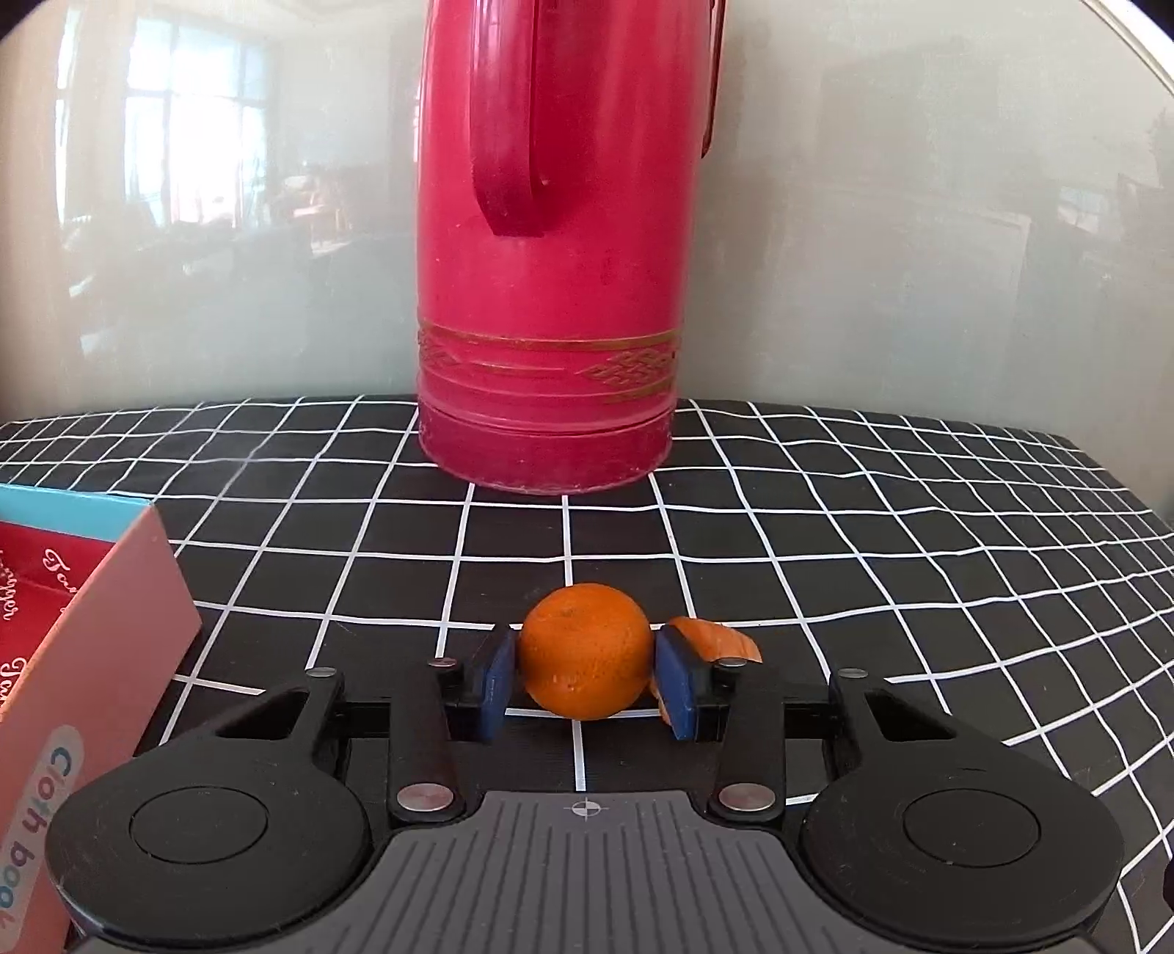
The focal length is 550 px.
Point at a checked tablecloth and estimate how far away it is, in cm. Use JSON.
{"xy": [881, 558], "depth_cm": 23.6}
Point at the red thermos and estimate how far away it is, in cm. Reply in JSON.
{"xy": [547, 243], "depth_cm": 20.5}
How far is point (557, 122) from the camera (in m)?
0.172
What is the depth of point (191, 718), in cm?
13.8
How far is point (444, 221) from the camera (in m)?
0.212
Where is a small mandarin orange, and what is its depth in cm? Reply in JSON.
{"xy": [585, 650], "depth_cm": 13.1}
